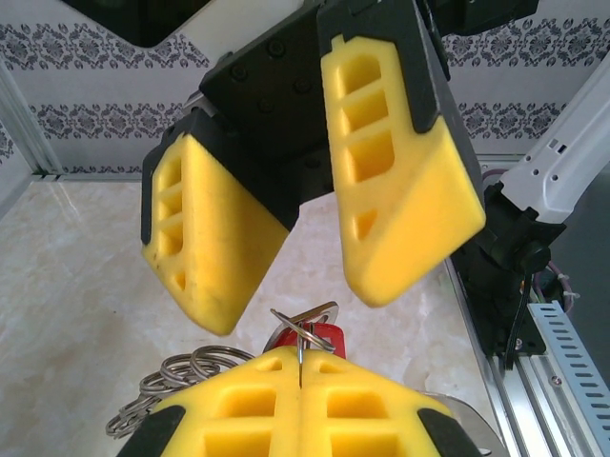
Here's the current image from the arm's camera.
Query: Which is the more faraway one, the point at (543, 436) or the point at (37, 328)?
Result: The point at (37, 328) lies farther out.
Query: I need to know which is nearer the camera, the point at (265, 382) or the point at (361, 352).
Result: The point at (265, 382) is closest.
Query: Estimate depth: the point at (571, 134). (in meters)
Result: 0.347 m.
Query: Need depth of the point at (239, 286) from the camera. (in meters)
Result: Approximately 0.120 m.
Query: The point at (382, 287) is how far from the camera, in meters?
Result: Roughly 0.079 m.
